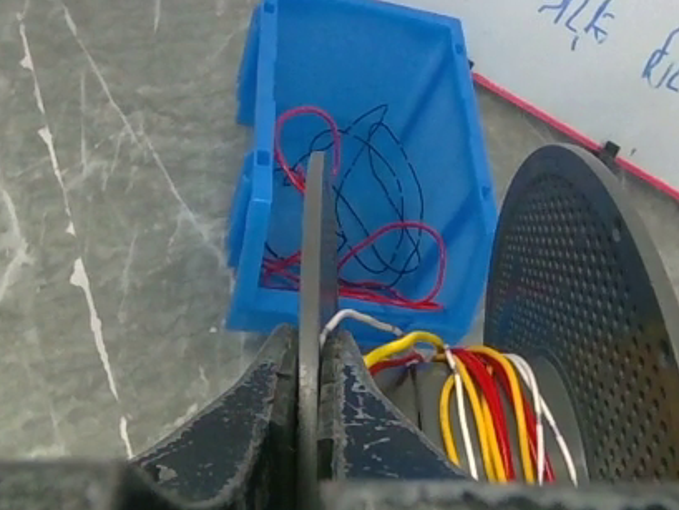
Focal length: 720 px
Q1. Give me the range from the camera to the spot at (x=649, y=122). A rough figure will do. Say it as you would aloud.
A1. sixty-three centimetres

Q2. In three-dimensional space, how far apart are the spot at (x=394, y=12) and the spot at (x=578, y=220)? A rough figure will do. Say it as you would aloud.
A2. thirty-nine centimetres

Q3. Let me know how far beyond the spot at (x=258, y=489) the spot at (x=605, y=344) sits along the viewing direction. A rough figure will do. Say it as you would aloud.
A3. eight centimetres

